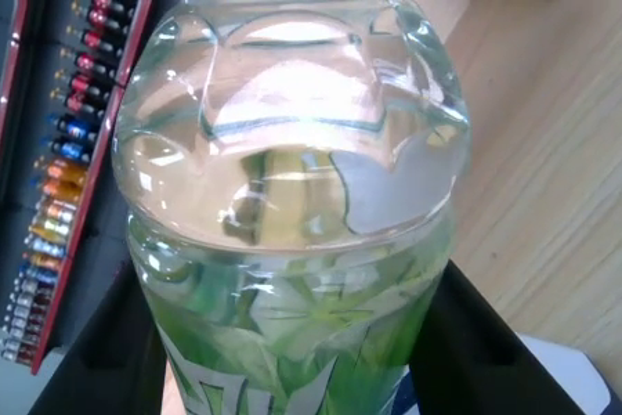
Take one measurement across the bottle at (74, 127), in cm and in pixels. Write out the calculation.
Physical span: about 18.8 cm
Edge pixels: (49, 116), (96, 138)
Apparent span = sqrt((96 - 49)^2 + (138 - 116)^2) = 52 px
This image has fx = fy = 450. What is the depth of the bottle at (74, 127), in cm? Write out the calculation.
Depth = focal length * physical span / apparent span = 450 * 18.8 / 52 = 162.7 cm
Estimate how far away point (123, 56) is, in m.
1.588
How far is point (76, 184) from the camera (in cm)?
184.9
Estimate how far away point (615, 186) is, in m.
0.211
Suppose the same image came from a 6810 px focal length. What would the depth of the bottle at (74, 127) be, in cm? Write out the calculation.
Depth = focal length * physical span / apparent span = 6810 * 18.8 / 52 = 2462.1 cm
